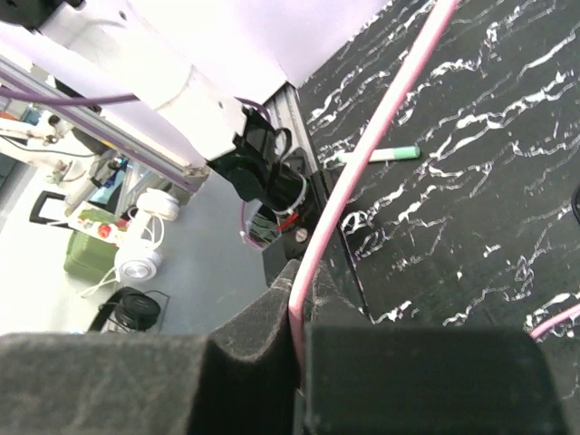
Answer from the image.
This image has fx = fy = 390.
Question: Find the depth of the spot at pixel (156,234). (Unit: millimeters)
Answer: roughly 867 mm

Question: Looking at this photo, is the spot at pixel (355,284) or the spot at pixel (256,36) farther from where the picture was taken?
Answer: the spot at pixel (256,36)

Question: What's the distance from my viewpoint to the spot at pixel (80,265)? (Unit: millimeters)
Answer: roughly 2409 mm

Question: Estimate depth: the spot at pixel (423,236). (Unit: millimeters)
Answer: roughly 385 mm

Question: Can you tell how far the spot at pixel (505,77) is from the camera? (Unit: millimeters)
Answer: roughly 404 mm

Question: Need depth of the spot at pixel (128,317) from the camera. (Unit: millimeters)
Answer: roughly 673 mm

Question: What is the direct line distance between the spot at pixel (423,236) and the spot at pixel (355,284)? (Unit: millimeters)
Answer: roughly 91 mm

